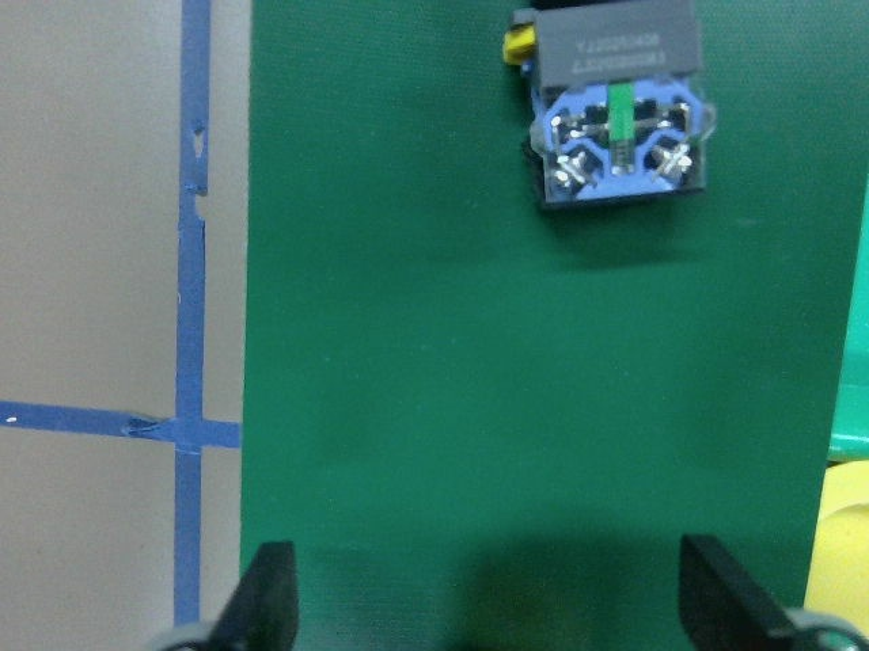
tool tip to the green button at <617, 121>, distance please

approx. 4in

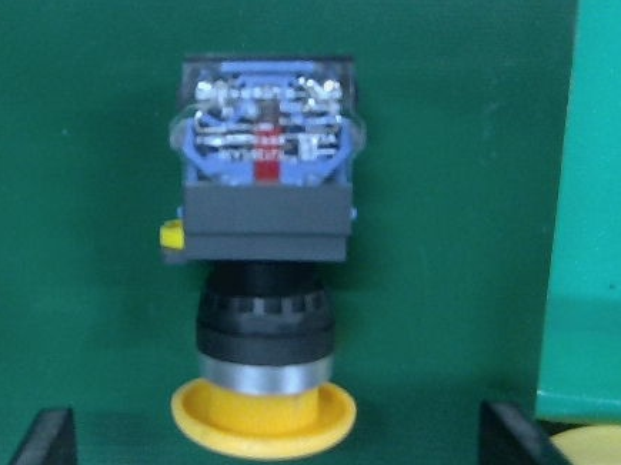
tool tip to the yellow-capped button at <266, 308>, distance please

approx. 2in

